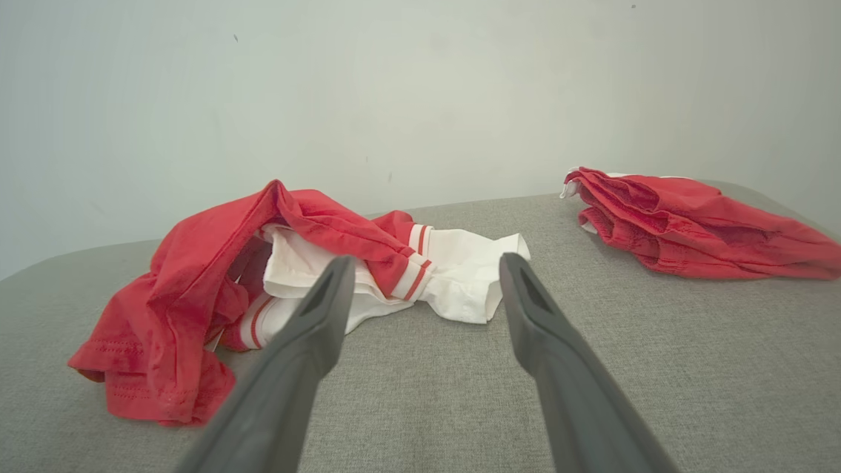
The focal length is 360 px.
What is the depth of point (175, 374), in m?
0.202
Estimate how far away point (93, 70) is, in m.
0.555
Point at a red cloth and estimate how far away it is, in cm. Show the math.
Position in the image: (694, 233)
Endpoints: (698, 277), (715, 189)
Size in the image = sqrt((715 - 698)^2 + (277 - 189)^2) = 90 px
Actual size ≈ 6.8 cm
Depth = focal length * actual size / size in the image = 360 * 6.8 / 90 = 27.2 cm
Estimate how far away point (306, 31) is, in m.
0.520
